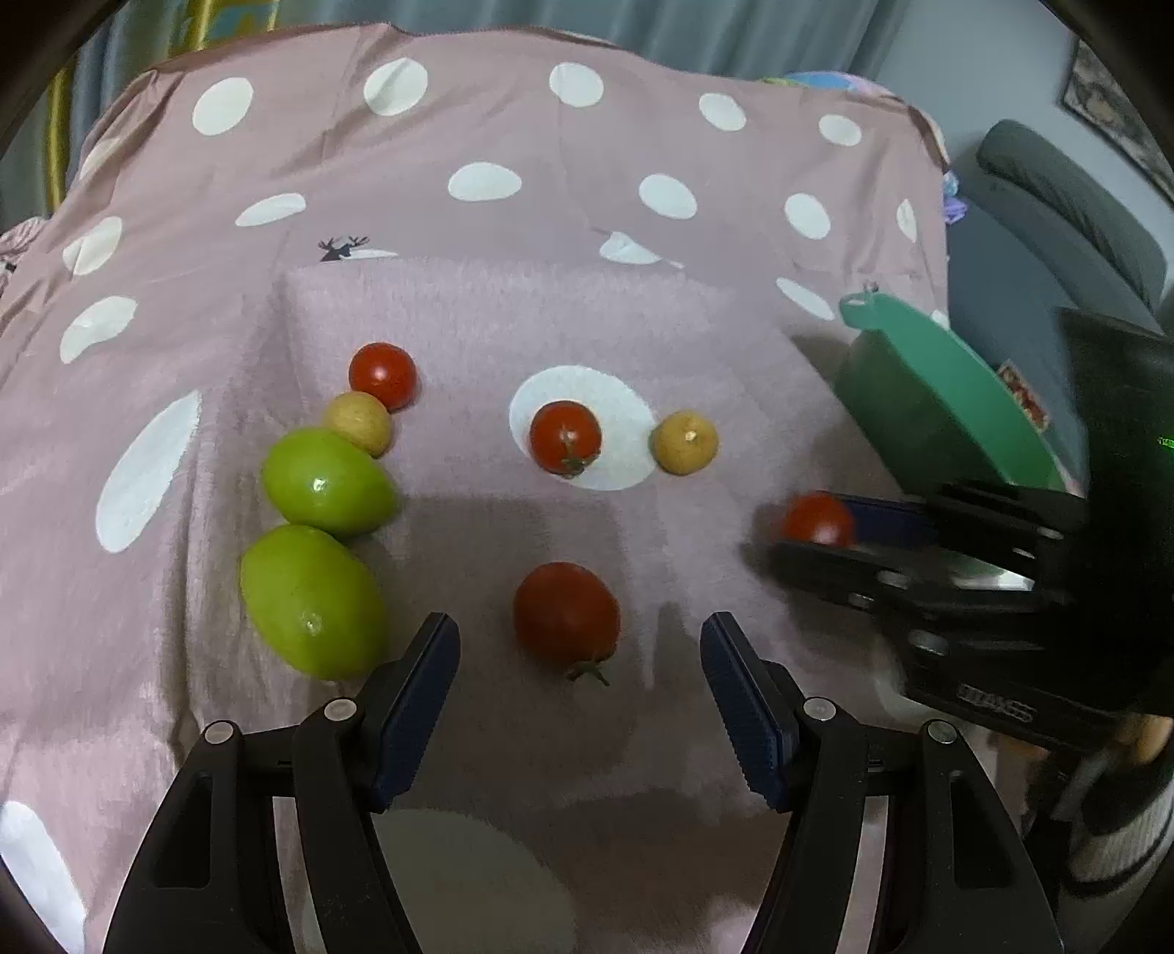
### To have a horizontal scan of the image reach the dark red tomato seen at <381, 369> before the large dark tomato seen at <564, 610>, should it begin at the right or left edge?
left

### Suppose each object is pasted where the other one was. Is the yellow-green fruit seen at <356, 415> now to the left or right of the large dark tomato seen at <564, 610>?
right

